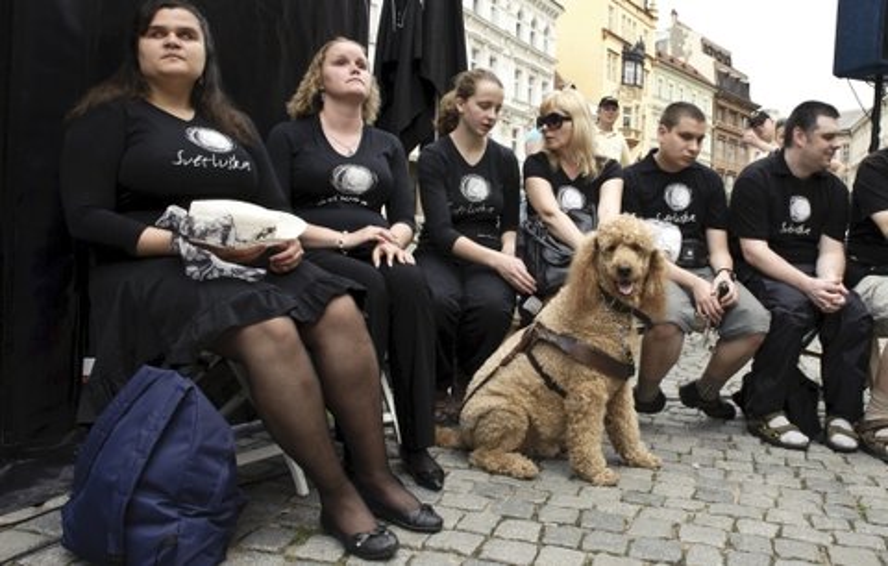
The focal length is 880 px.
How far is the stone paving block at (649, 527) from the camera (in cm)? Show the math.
Edges: (631, 526), (674, 529)
Real size ≈ 16.6 cm
Size in the image = sqrt((674 - 631)^2 + (529 - 526)^2) = 43 px
Depth = focal length * real size / size in the image = 880 * 16.6 / 43 = 339.7 cm
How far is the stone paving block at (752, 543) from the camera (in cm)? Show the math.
Edges: (728, 541), (771, 545)
Real size ≈ 15.9 cm
Size in the image = sqrt((771 - 728)^2 + (545 - 541)^2) = 43 px
Depth = focal length * real size / size in the image = 880 * 15.9 / 43 = 325.4 cm
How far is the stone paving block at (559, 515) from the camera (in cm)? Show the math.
Edges: (538, 514), (579, 515)
Real size ≈ 16.0 cm
Size in the image = sqrt((579 - 538)^2 + (515 - 514)^2) = 41 px
Depth = focal length * real size / size in the image = 880 * 16.0 / 41 = 343.4 cm
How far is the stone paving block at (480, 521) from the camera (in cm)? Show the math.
Edges: (455, 528), (501, 516)
Real size ≈ 18.0 cm
Size in the image = sqrt((501 - 455)^2 + (528 - 516)^2) = 48 px
Depth = focal length * real size / size in the image = 880 * 18.0 / 48 = 330.0 cm
